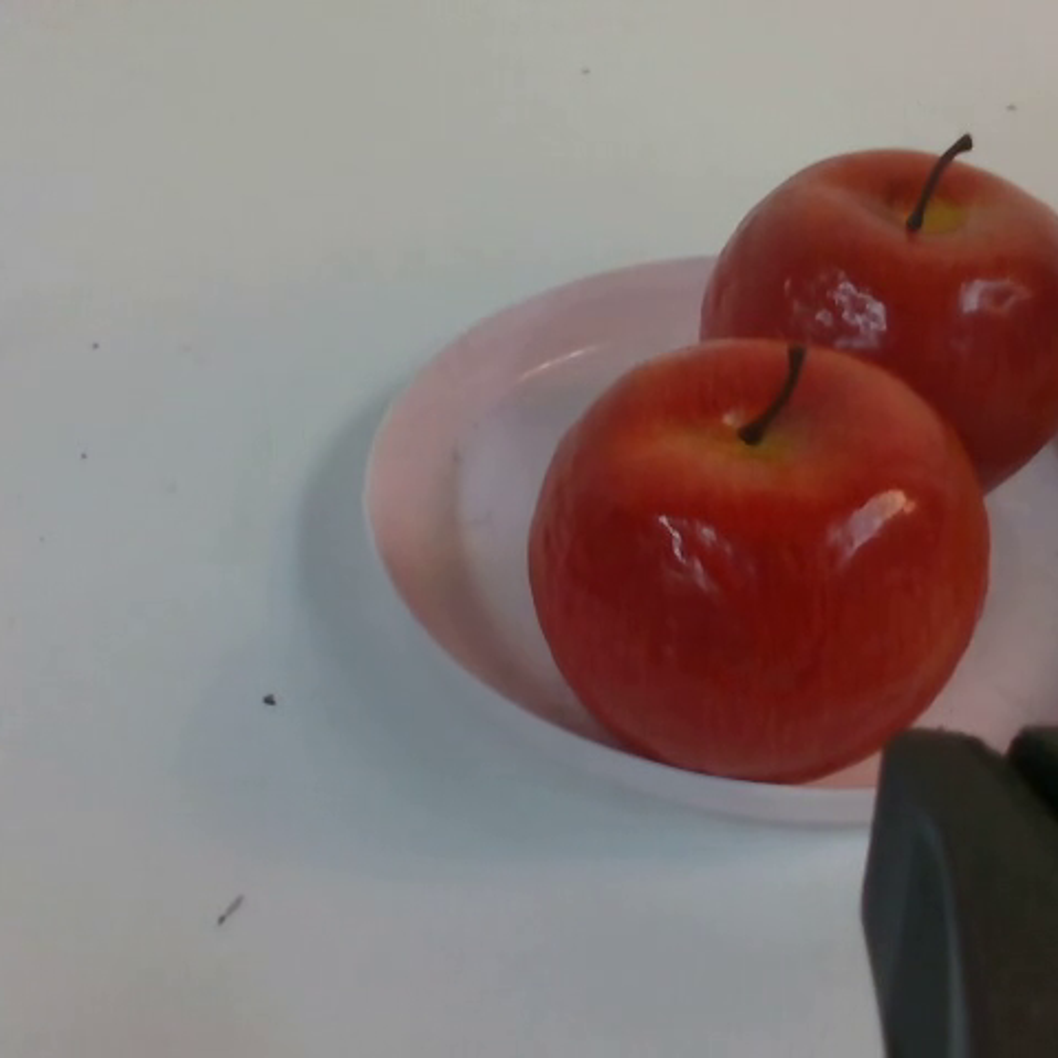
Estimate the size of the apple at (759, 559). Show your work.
Real size ≈ 8.0 cm
Endpoints: (531, 523), (984, 596)
Size in the image = √((984 - 531)² + (596 - 523)²) = 459 px
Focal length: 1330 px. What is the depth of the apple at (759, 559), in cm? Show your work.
Depth = focal length · real size / size in the image = 1330 · 8.0 / 459 = 23.2 cm
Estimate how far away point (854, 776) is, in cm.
25.3
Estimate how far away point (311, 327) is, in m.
0.391
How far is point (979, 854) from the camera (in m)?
0.088
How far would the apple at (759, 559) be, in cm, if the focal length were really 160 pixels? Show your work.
Depth = focal length · real size / size in the image = 160 · 8.0 / 459 = 2.8 cm
